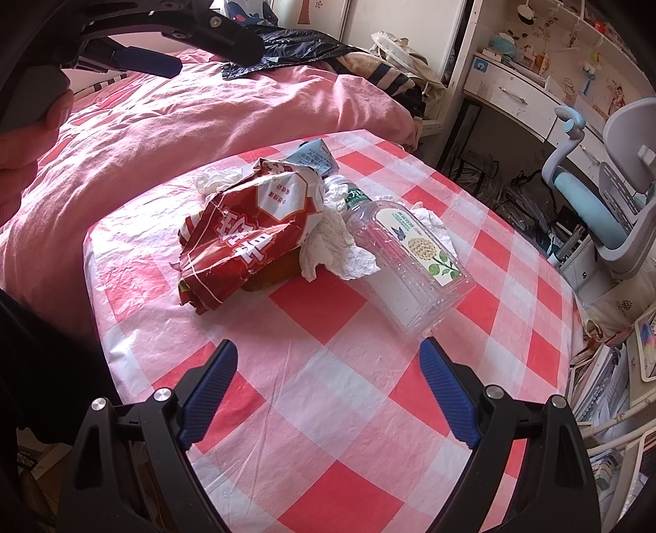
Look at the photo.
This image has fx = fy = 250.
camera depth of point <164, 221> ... 8.3 inches
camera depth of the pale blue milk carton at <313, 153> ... 9.5 inches
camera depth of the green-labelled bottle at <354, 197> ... 8.2 inches
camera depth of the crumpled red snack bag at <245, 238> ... 6.9 inches
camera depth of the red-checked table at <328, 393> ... 5.9 inches
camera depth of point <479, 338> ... 7.6 inches
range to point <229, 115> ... 12.4 inches
